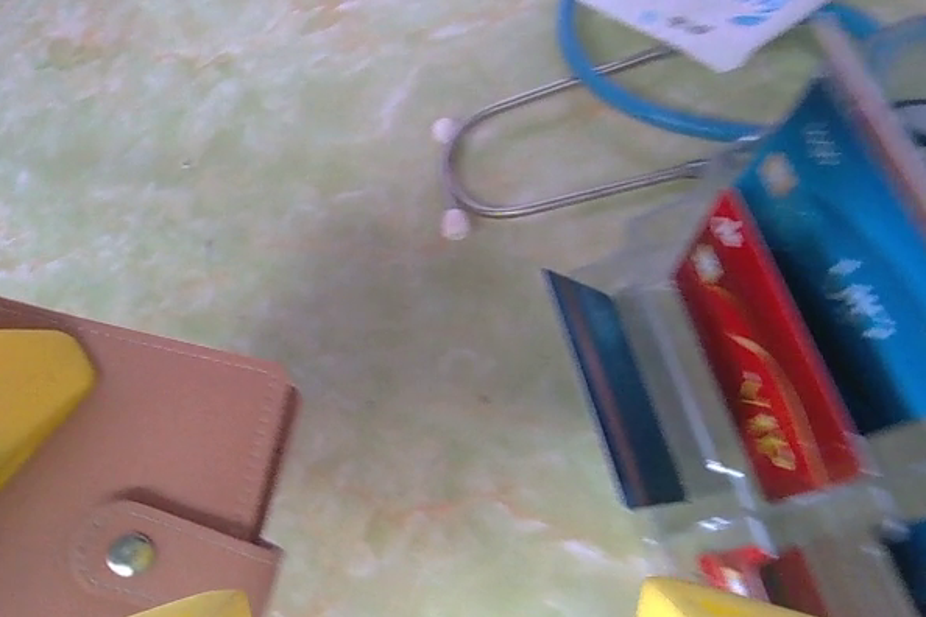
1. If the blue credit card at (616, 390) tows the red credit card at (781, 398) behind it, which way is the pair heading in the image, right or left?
Left.
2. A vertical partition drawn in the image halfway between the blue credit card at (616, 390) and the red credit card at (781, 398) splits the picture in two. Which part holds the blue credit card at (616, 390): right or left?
Left.
